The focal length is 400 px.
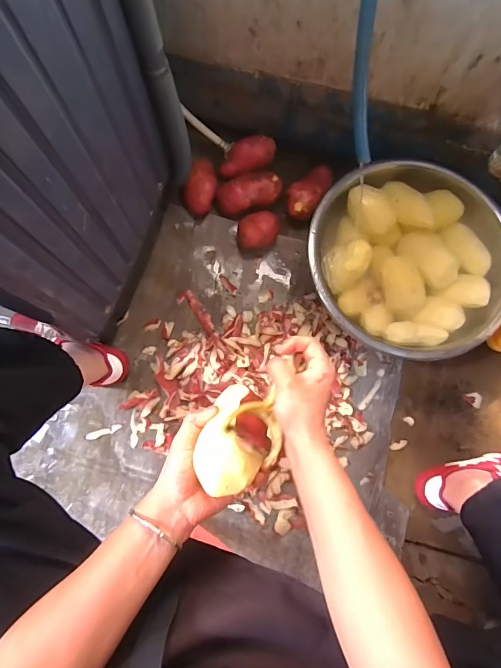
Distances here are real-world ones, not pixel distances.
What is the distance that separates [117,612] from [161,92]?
0.635 m

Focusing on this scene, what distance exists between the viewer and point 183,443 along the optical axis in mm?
395

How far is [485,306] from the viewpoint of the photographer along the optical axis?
29.25 inches

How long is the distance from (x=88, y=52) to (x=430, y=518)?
3.017 feet

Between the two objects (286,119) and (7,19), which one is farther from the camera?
(286,119)

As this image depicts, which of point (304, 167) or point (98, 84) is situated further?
point (304, 167)

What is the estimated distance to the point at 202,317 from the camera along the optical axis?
0.818m

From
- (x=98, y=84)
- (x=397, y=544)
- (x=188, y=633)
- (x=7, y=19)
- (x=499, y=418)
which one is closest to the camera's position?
(x=7, y=19)

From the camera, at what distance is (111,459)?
2.499 feet

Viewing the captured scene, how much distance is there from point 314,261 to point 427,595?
646 millimetres

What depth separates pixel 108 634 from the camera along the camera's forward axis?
33.4 cm

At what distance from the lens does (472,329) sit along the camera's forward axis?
2.373ft

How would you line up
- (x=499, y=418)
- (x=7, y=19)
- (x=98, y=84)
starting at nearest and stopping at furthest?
1. (x=7, y=19)
2. (x=98, y=84)
3. (x=499, y=418)

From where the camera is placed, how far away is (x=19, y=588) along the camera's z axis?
0.339m

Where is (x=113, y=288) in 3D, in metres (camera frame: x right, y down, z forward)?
(-0.230, -0.076, 0.669)

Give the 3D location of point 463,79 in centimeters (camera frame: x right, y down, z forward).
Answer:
(33.0, -39.4, 61.8)

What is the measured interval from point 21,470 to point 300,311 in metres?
0.620

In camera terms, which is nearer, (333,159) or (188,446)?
(188,446)

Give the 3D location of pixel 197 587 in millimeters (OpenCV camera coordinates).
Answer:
(-55, 264, 415)

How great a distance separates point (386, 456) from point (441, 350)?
0.234 meters

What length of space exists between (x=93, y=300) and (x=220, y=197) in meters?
0.366

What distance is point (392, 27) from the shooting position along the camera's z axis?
57.0 centimetres

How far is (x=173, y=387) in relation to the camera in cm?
78.5
